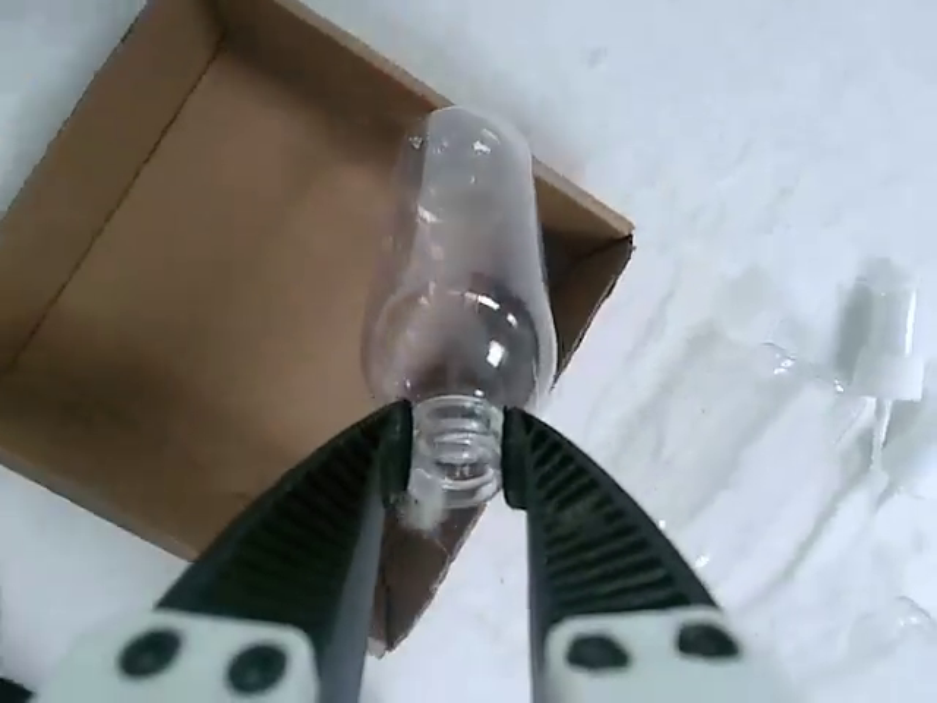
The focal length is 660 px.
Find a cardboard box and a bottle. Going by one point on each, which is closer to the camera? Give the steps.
Cardboard box: at (191, 235), depth ~ 24.5 cm
Bottle: at (460, 336), depth ~ 15.1 cm
Comparison: 15.1 < 24.5
Closer: bottle
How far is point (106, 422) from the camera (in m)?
0.252
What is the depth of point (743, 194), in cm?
24.8
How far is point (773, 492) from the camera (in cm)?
26.8
